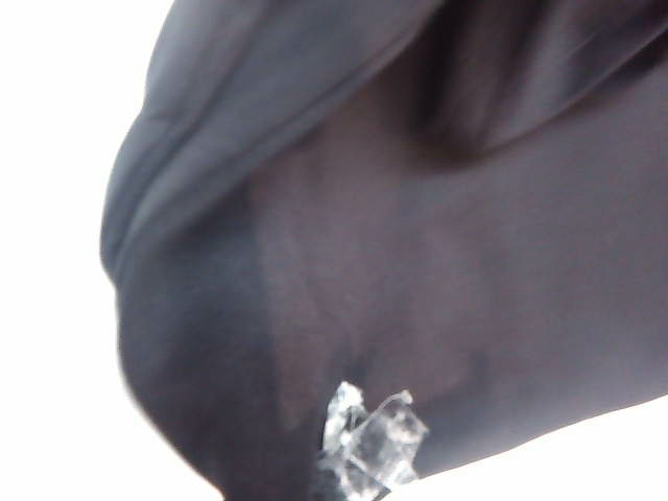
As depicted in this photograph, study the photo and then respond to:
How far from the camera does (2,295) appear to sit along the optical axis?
0.10 metres

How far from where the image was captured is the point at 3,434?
99 mm
